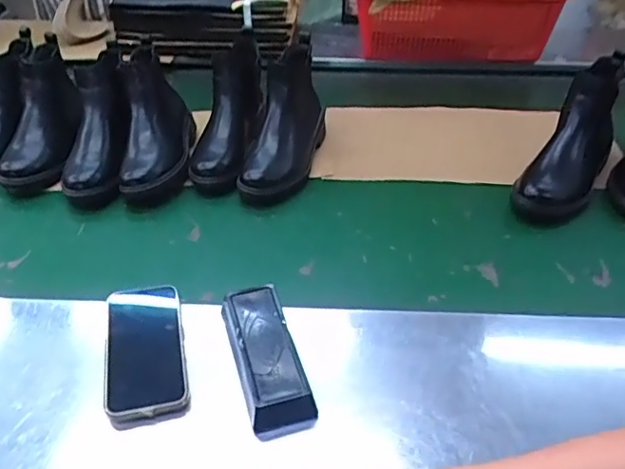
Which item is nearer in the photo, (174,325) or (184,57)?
(174,325)

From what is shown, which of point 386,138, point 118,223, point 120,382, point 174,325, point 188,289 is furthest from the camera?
point 386,138

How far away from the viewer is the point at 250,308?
59.0 cm

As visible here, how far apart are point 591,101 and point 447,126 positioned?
0.940 feet

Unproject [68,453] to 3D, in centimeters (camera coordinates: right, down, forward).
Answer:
(-22.8, 20.5, 52.7)

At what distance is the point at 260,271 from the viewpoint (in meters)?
0.75

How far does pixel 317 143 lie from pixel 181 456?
1.888 ft

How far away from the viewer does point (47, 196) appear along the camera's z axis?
2.881 feet

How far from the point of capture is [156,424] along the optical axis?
1.827 feet

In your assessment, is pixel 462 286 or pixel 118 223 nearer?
pixel 462 286

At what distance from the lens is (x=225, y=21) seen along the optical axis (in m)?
1.18

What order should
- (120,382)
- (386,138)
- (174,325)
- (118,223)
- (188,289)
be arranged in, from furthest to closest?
(386,138), (118,223), (188,289), (174,325), (120,382)

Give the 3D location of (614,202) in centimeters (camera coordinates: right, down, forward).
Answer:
(45.8, -4.8, 85.9)

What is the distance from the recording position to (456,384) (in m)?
0.59

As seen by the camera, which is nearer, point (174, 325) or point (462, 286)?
point (174, 325)

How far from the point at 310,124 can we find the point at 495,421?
53.4 cm

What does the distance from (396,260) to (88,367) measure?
404mm

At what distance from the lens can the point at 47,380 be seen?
1.927 ft

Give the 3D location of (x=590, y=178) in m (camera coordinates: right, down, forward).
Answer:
(0.454, -0.092, 0.925)

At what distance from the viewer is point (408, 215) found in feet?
2.74

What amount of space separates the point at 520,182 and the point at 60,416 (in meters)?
0.70

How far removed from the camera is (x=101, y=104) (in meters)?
0.86

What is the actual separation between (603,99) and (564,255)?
0.892 feet
